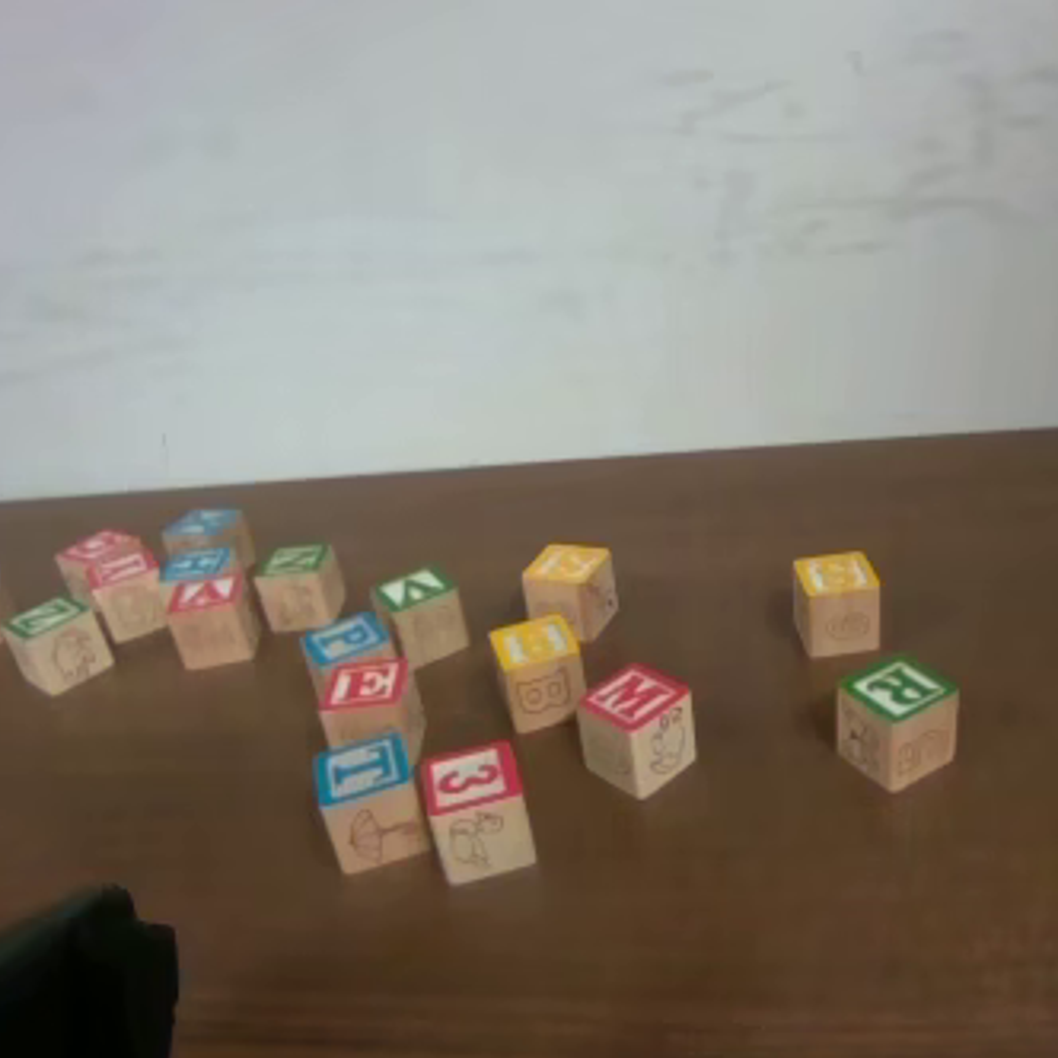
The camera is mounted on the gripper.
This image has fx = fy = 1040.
<question>Pretend the robot grabs the block at (x=900, y=699) and brings it to the wooden cube at (x=638, y=737). Does the gripper carry it left or right in the frame?
a. right b. left</question>
<answer>b. left</answer>
<question>Is the wooden cube at (x=638, y=737) under 0.8 inches across?
a. No b. Yes</question>
<answer>a. No</answer>
<question>Does the block at (x=900, y=699) measure less than 3 inches in width?
a. No b. Yes</question>
<answer>b. Yes</answer>
